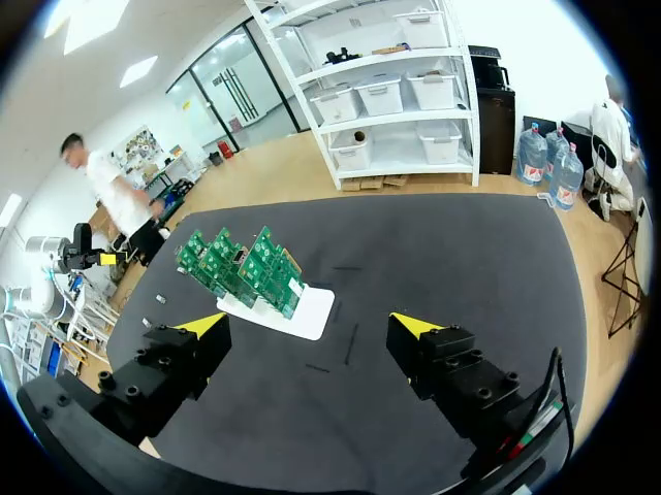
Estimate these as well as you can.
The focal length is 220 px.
The surface at (345, 408) closer than the surface at (290, 187)? True or false?
True
Could you estimate how far the surface at (352, 139) is from the camera?
The surface at (352, 139) sits 1.45 metres from the camera.
dist the surface at (427, 164) to the surface at (345, 408)?
Going straight from the surface at (427, 164) to the surface at (345, 408) covers 1.57 metres.
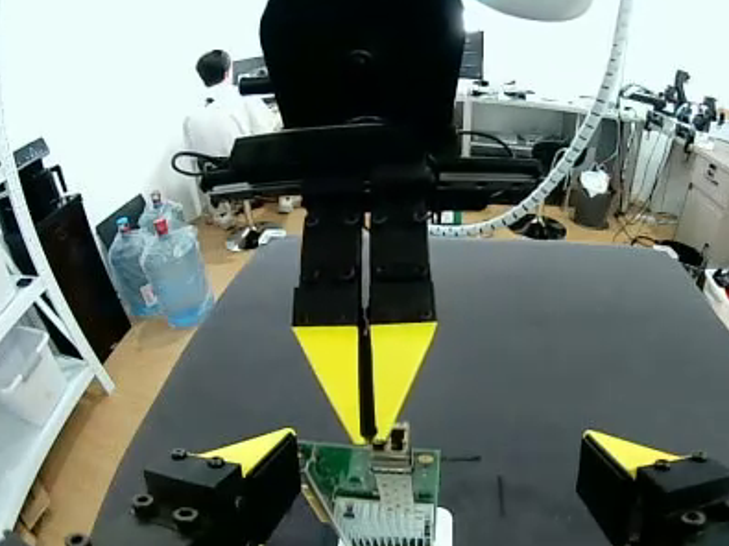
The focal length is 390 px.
The surface at (294, 342) closer than the surface at (587, 487)? True or false?
False
Could you estimate how far the surface at (545, 220) is from the camera?
The surface at (545, 220) sits 2.22 metres from the camera.
dist the surface at (545, 220) to the surface at (639, 218)?
Going straight from the surface at (545, 220) to the surface at (639, 218) covers 0.77 metres.
